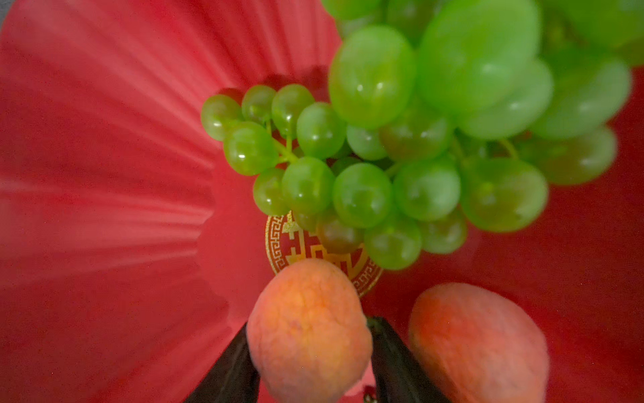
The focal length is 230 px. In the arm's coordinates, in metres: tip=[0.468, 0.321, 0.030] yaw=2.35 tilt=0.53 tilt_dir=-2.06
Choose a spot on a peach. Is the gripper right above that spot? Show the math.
Peach: at (309, 331)
Spot straight below the gripper: (316, 329)
Gap right in the picture ≈ 0.003 m
Gap up in the picture ≈ 0.015 m
Picture right, in the arm's axes = (cos(yaw), sin(yaw)) = (cos(2.35), sin(2.35)) = (-0.703, 0.711)
Picture up, in the arm's axes = (-sin(yaw), cos(yaw)) = (-0.711, -0.703)
Move = gap right × picture right + gap up × picture up = 0.003 × (-0.703, 0.711) + 0.015 × (-0.711, -0.703) = (-0.013, -0.008) m
Goal = tip + move = (0.468, 0.321) + (-0.013, -0.008) = (0.455, 0.313) m
Distance to move = √((-0.013)² + (-0.008)²) = 0.015 m
Lined up (within 0.02 m)? 0.015 < 0.02, so yes
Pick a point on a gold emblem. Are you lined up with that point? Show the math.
Gold emblem: at (275, 244)
Spot straight below the gripper: (316, 329)
Gap right in the picture ≈ -0.023 m
Gap up in the picture ≈ 0.031 m
Picture right, in the arm's axes = (cos(yaw), sin(yaw)) = (cos(2.35), sin(2.35)) = (-0.703, 0.711)
Picture up, in the arm's axes = (-sin(yaw), cos(yaw)) = (-0.711, -0.703)
Move = gap right × picture right + gap up × picture up = -0.023 × (-0.703, 0.711) + 0.031 × (-0.711, -0.703) = (-0.006, -0.038) m
Goal = tip + move = (0.468, 0.321) + (-0.006, -0.038) = (0.462, 0.283) m
Distance to move = √((-0.006)² + (-0.038)²) = 0.038 m
Lined up (within 0.02 m)? 0.038 ≥ 0.02, so no
